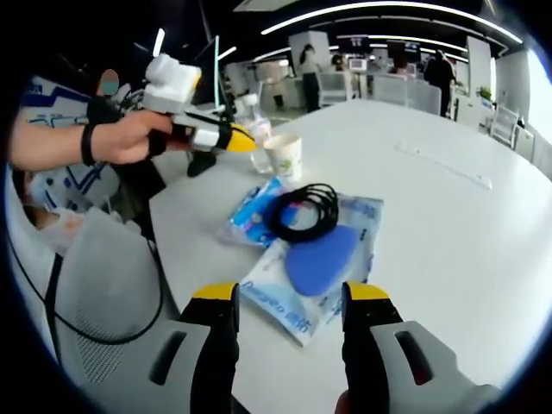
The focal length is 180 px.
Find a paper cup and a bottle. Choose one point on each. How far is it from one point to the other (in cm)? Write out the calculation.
Paper cup: at (282, 148), depth ≈ 31.3 cm
Bottle: at (257, 124), depth ≈ 34.2 cm
Gap across the image ≈ 8.0 cm
Depth gap = 34.2 - 31.3 = 2.9 cm
Distance = √(gap across the image² + depth gap²) = √(8.0² + 2.9²) = 8.5 cm
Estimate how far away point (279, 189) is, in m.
0.323
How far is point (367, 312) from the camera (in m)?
0.070
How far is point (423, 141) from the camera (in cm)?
41.8
